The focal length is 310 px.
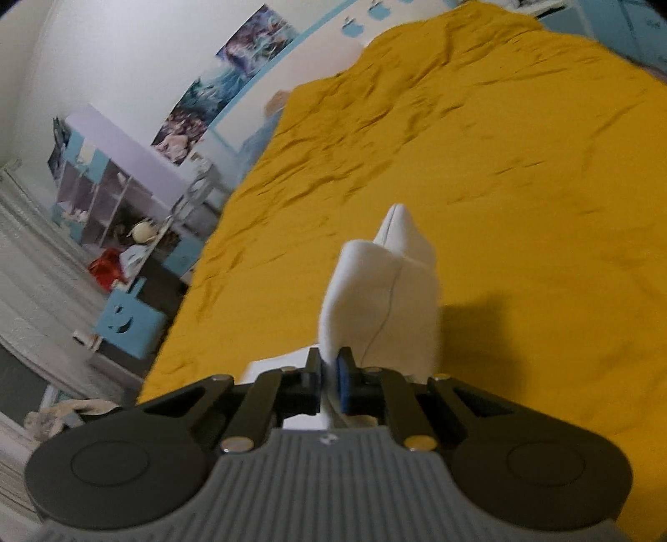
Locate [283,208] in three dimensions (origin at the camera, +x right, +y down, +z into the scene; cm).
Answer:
(-15.0, -23.6, 97.9)

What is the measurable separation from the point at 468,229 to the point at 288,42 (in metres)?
1.522

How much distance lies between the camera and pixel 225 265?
39.95 inches

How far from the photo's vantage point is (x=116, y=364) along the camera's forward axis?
74.66 inches

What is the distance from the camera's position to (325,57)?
50.19 inches

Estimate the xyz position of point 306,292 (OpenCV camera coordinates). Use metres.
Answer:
(-0.041, 0.019, 0.554)

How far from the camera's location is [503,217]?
323 millimetres

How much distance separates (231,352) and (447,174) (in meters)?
0.533

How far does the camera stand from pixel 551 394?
0.188m

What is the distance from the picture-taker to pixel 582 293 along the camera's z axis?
8.18 inches

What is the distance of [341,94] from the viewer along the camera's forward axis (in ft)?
3.334

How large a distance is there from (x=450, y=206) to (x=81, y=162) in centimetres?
245.1

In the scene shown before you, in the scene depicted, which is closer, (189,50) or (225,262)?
(225,262)

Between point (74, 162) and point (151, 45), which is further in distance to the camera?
point (74, 162)

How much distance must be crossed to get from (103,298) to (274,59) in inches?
95.59

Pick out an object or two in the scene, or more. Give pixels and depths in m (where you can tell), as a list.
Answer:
- quilt (520, 187): 0.324 m
- blue box (129, 321): 1.799 m
- white T-shirt (375, 300)

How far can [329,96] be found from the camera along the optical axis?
1053 mm

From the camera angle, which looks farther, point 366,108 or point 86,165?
point 86,165
